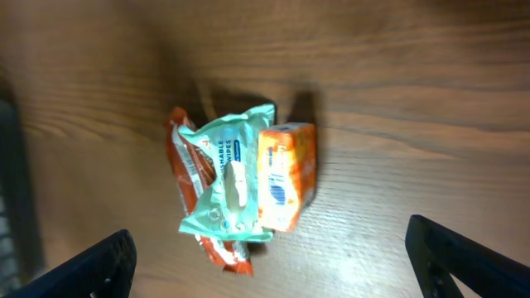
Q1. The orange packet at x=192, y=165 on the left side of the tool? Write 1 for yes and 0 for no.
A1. 1

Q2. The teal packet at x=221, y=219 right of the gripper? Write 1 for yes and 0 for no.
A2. 0

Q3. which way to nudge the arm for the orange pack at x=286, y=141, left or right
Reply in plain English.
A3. Measured against the claw, the orange pack at x=286, y=141 lies right.

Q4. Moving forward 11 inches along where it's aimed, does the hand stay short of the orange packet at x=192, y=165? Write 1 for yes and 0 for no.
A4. 0

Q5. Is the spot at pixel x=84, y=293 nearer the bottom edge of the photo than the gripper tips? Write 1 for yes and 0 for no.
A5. 1.

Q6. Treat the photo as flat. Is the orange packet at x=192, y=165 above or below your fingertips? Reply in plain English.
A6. The orange packet at x=192, y=165 appears above the fingertips in the photo.

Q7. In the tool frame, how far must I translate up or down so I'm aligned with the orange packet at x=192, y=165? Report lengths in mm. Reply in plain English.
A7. The up/down move of the end effector in its own frame that lines it up with the orange packet at x=192, y=165 is 51 millimetres down.

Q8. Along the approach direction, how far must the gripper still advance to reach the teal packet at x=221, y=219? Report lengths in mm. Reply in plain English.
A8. The approach depth from the fingertips to the teal packet at x=221, y=219 is about 115 millimetres.

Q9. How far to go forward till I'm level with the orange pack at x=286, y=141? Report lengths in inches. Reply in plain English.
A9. In the pointing direction, the distance still to close between the jaws and the orange pack at x=286, y=141 is 3.8 inches.

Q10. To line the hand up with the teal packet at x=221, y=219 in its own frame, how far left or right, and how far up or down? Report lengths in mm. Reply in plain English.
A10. To line the gripper up with the teal packet at x=221, y=219 in its own frame, it should move 37 millimetres left and 83 millimetres down.

